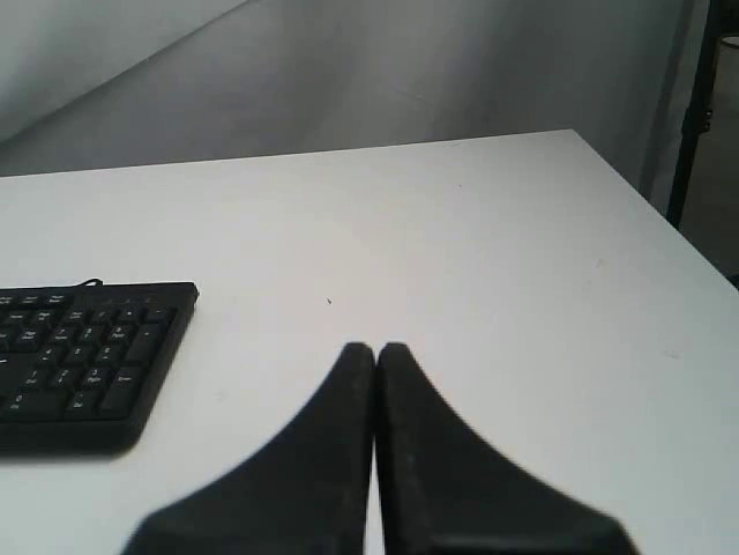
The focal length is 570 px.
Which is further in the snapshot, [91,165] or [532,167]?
[91,165]

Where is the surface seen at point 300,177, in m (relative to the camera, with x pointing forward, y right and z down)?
(0.571, -0.068, -0.079)

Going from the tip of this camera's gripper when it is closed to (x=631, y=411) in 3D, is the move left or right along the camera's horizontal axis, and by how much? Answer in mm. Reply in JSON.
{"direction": "right", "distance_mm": 137}

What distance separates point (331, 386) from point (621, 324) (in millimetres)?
316

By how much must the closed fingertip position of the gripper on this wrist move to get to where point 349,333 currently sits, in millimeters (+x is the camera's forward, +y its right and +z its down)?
(249, -14, 17)

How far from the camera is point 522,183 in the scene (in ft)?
1.750

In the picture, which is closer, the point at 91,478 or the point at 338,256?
the point at 91,478

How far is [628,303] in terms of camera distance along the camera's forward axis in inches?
14.88

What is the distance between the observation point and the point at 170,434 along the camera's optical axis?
12.19 inches

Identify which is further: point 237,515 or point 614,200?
point 614,200

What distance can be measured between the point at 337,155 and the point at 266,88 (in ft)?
0.732

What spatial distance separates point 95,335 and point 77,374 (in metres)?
0.032

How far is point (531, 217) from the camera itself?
0.478 m

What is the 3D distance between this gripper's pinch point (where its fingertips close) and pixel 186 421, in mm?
229

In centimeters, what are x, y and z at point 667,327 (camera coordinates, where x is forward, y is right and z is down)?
(35.6, 18.6, 4.5)

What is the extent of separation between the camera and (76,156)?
0.804 metres

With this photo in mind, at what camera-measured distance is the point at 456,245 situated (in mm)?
450

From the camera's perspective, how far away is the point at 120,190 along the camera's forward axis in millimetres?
570

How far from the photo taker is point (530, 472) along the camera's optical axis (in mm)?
277

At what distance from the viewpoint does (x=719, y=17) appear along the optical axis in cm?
68.4

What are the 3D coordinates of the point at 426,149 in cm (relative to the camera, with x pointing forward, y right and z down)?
(61.0, 6.2, -11.4)

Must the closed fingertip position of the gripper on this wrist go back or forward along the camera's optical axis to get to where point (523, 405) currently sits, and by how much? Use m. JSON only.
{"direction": "forward", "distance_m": 0.192}

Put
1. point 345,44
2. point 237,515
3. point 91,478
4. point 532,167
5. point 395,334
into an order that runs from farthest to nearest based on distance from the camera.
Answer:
point 345,44 → point 532,167 → point 395,334 → point 91,478 → point 237,515

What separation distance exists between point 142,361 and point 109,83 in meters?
0.554

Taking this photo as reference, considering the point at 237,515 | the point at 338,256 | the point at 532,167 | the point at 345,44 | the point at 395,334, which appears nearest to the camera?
the point at 237,515

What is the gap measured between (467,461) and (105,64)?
801 mm
